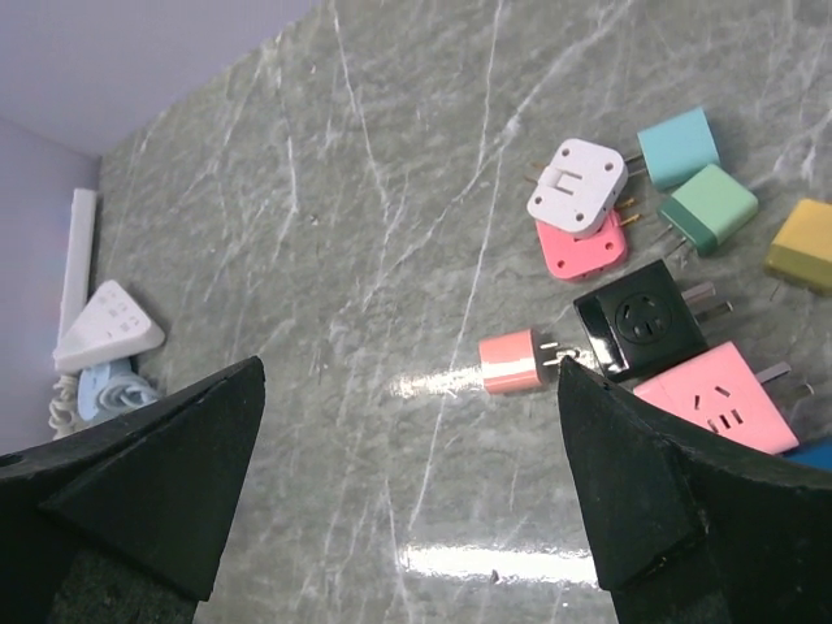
### Would it be wrong to say the white triangular socket block near <113, 328> is in the right half of the picture?
yes

### To approach the white adapter near <581, 182> from the side away from the white triangular socket block near <113, 328>, do I come in from the right or left, in the camera view?
right

### In 'the white adapter near <581, 182> is ___ the camera than the white triangular socket block near <113, 328>', which phrase, closer to or farther from, would make the sentence right?
closer to

### If the photo were flipped upside down, which of the white adapter near <581, 182> or the white triangular socket block near <113, 328> would end up nearer the bottom edge?
the white adapter

